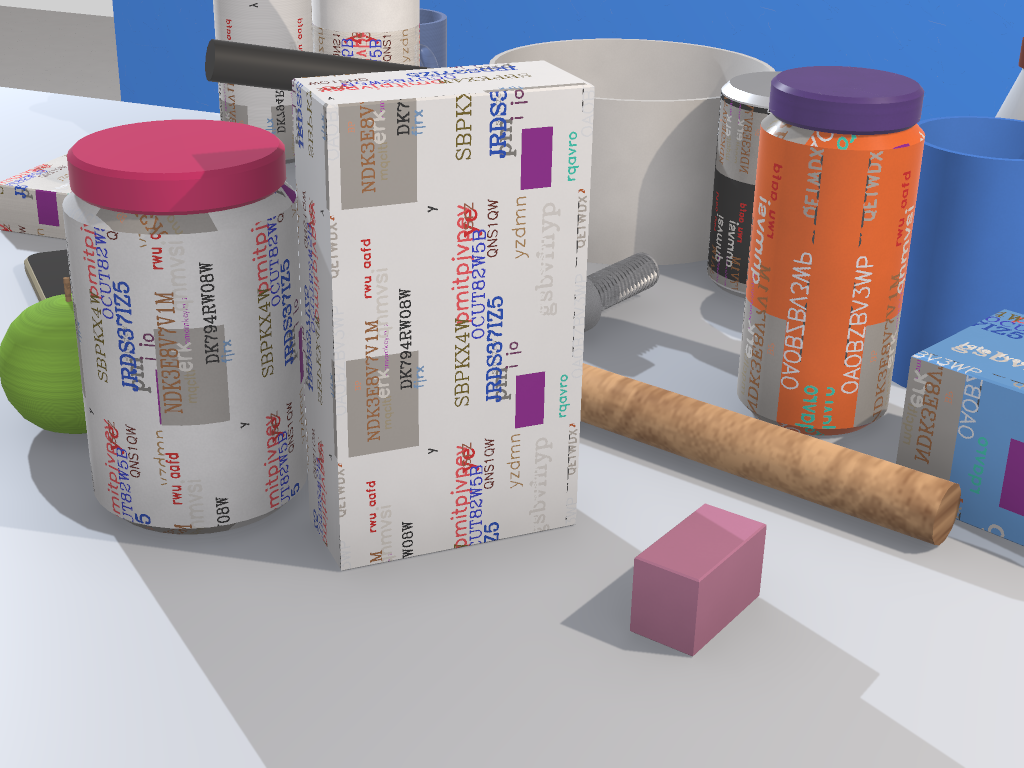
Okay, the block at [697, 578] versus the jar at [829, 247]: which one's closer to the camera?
block
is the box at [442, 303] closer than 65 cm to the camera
yes
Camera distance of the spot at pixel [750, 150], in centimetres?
76.4
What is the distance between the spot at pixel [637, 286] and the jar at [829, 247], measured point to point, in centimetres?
17.9
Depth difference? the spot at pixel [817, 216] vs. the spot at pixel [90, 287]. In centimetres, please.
8.0
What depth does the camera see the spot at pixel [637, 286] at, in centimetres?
77.4
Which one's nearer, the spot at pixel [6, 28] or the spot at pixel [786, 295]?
spot at pixel [786, 295]
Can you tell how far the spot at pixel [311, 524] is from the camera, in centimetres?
56.9
